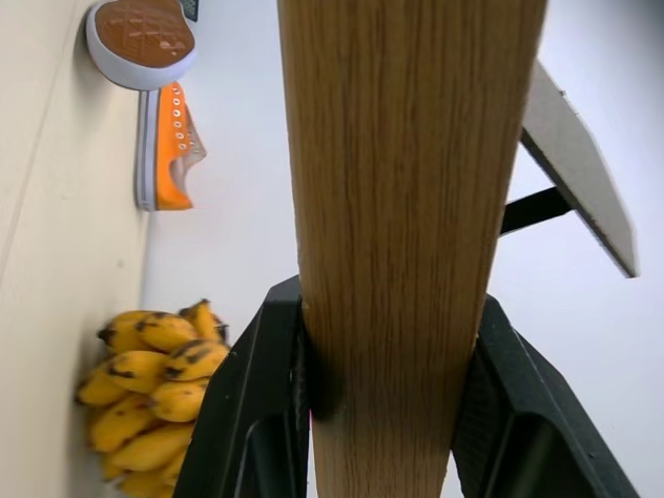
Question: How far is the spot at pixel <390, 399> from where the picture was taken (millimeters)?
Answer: 73 mm

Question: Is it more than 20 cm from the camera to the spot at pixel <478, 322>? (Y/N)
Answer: N

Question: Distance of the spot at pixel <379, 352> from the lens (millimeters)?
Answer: 68 mm

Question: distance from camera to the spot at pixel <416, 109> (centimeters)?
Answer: 5.2 cm

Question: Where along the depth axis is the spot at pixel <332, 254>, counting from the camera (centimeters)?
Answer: 6.1 cm

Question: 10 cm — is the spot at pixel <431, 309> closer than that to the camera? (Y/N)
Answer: Y

